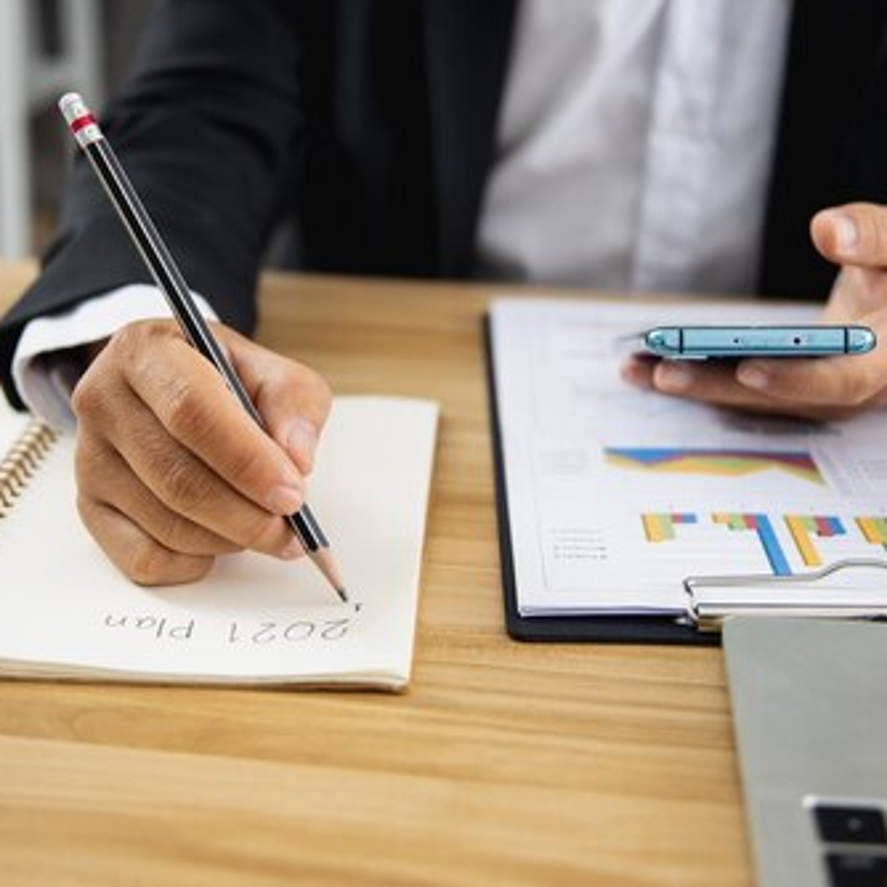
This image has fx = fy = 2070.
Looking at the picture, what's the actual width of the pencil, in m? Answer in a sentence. I'd put it at 0.007 metres.
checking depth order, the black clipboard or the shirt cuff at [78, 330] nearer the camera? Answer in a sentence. It looks like the black clipboard is nearer.
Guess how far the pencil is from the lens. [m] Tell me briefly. Maybe 0.647 metres.
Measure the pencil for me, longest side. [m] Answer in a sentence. It's about 0.181 metres long.
